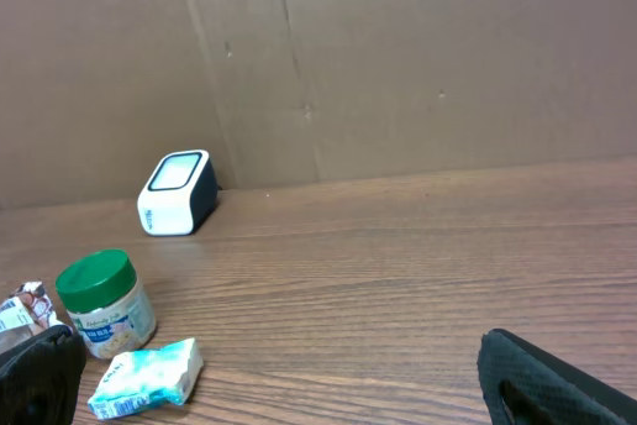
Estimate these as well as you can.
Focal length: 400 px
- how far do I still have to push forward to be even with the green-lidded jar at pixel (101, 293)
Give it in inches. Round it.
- Close to 8 in.
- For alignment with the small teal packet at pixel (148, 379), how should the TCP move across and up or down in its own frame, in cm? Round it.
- The in-plane displacement from the gripper axis to the small teal packet at pixel (148, 379) amounts to 11 cm to the left and 18 cm down.
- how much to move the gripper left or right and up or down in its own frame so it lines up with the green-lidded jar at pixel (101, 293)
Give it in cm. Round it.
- Aligning the claw with the green-lidded jar at pixel (101, 293) in the tool frame takes 16 cm to the left and 14 cm down.
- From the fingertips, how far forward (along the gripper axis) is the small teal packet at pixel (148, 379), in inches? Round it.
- 6 in.
